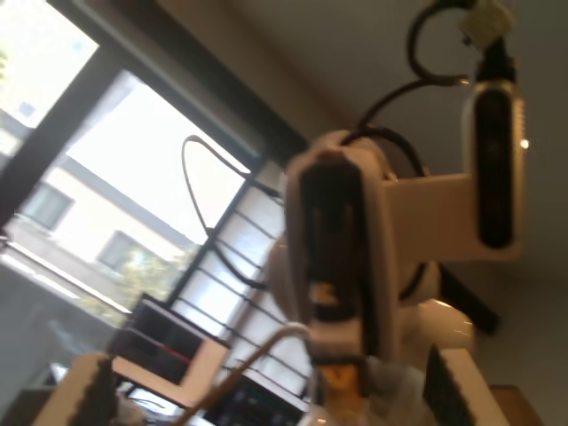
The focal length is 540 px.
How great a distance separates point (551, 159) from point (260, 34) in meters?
1.616

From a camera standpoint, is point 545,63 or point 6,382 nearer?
point 545,63

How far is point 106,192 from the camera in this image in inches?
113.09

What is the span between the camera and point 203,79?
9.402 ft

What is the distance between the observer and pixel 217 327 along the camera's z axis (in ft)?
9.032

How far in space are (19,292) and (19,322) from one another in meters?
0.158

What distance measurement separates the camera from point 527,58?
2196 millimetres

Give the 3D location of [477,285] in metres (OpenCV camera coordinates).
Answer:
(1.390, 0.491, 3.926)

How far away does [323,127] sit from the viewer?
10.348 ft

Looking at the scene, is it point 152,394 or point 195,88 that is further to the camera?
point 195,88

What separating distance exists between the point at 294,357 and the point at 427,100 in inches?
57.99

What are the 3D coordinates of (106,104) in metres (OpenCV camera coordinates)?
(-0.930, -0.586, 2.832)

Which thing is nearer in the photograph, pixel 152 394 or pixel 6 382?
pixel 152 394

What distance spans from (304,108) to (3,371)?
2.142 m

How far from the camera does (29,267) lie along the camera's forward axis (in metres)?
2.785

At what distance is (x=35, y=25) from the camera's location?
266.6 cm

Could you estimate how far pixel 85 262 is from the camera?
287.3cm

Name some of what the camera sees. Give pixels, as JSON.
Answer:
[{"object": "thin pale cable", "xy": [257, 355]}]
